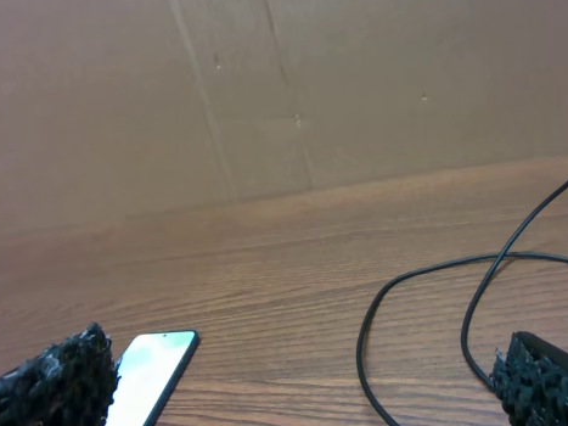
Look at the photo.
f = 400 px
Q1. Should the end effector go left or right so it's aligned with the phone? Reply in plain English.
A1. Aligning the TCP with the phone requires a shift to the left.

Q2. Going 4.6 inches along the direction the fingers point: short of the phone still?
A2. Yes.

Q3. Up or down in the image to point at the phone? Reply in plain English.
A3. To be aimed dead at the phone, I should move in my camera view down.

